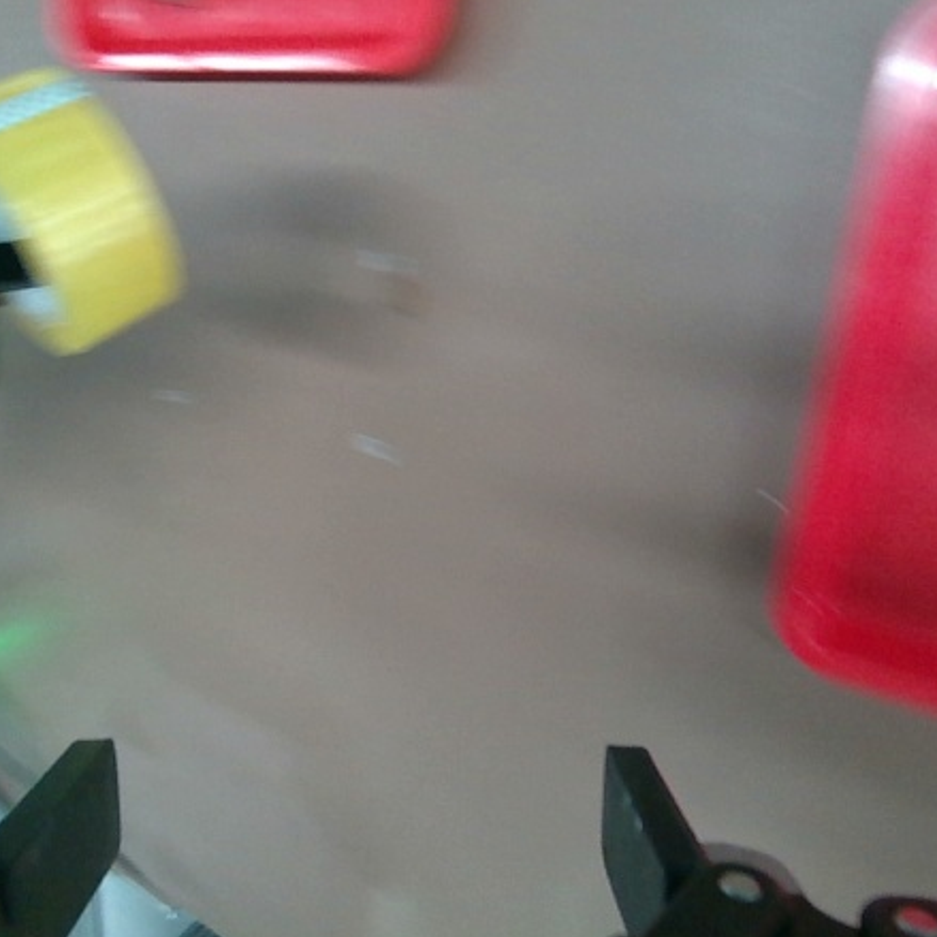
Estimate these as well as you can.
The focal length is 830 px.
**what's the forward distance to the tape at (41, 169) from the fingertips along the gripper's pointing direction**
About 8.4 inches

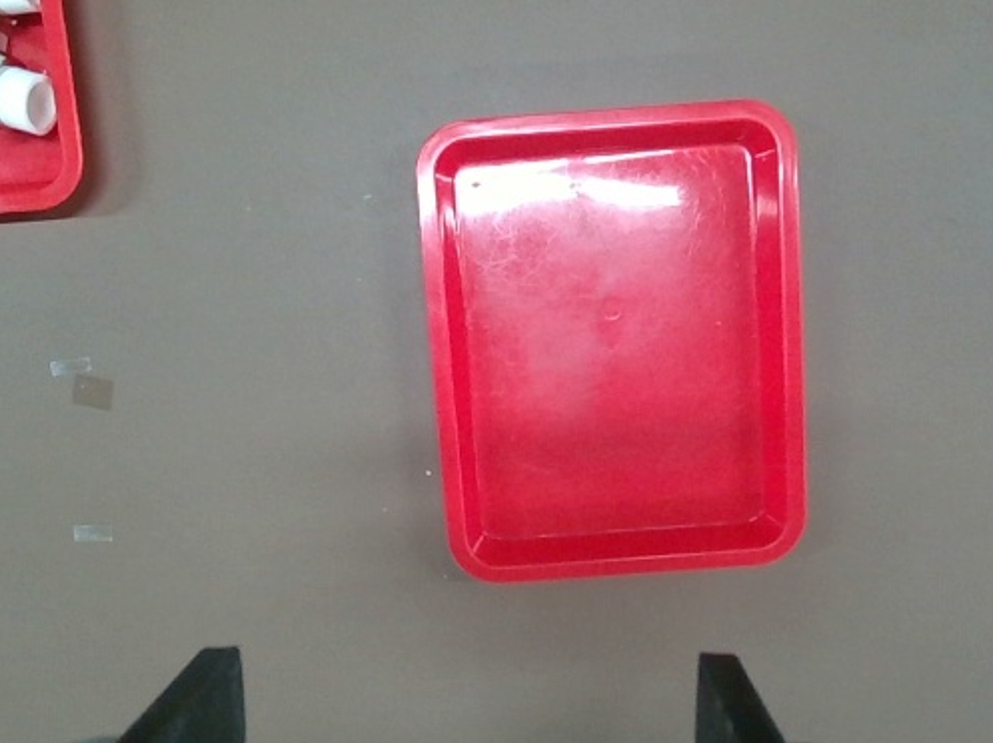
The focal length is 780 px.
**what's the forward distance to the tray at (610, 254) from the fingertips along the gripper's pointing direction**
About 16.5 inches

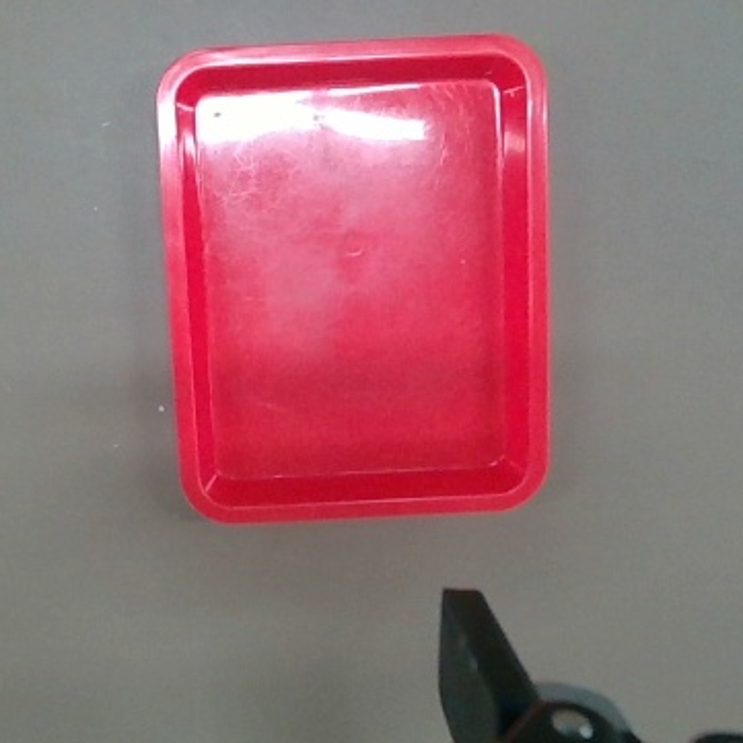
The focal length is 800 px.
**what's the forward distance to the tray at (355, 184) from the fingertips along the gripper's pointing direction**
About 16.6 inches

